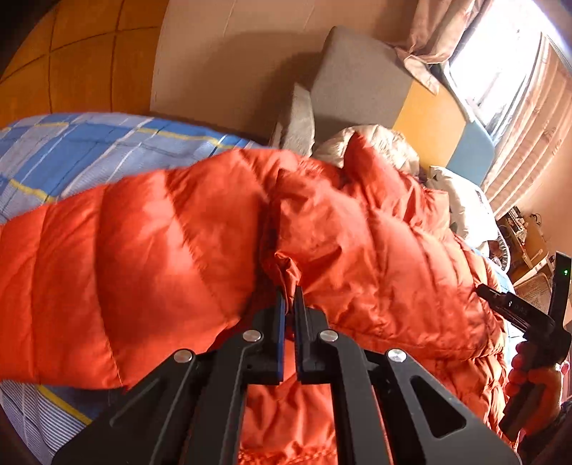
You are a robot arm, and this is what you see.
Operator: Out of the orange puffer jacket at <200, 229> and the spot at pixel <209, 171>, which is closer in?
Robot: The orange puffer jacket at <200, 229>.
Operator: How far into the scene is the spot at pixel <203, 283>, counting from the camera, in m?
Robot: 0.121 m.
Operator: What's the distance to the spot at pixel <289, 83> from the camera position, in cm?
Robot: 95.0 cm.
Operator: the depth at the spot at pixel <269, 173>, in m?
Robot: 0.201 m.
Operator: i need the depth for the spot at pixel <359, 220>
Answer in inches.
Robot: 6.6 in.
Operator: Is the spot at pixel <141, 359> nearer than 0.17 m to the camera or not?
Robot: Yes.
